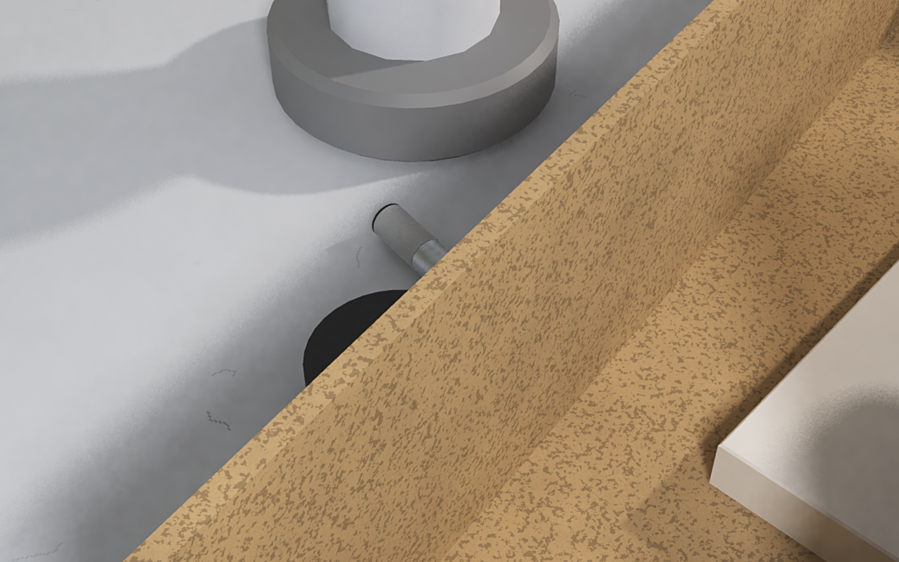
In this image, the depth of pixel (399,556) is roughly 14.5 inches.
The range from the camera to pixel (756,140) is 19.3 inches.
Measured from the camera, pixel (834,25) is 20.1 inches away.
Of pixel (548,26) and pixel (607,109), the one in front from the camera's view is pixel (607,109).
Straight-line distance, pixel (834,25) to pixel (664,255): 5.2 inches.
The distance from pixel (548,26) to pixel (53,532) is 11.2 inches.
